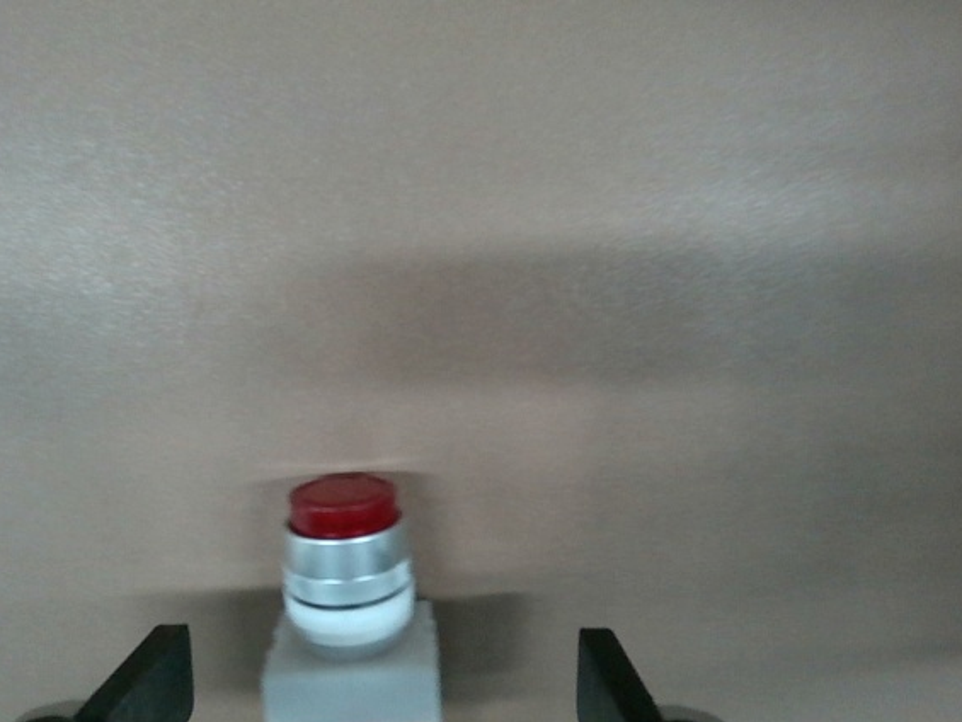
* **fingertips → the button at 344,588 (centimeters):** 3.9
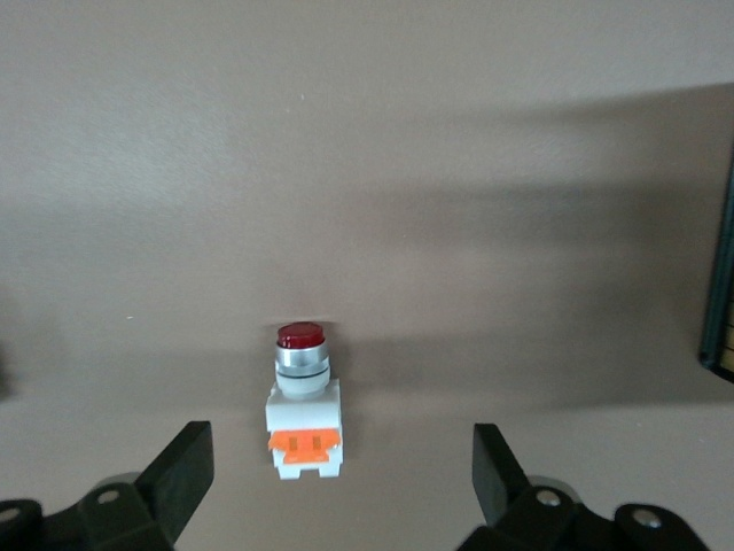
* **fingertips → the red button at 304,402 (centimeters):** 6.6
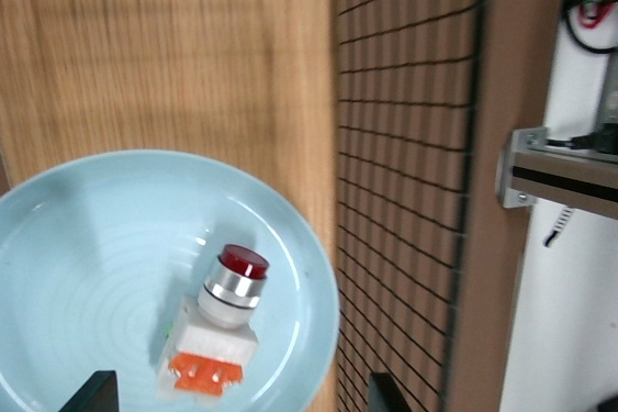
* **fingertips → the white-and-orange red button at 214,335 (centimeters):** 4.2
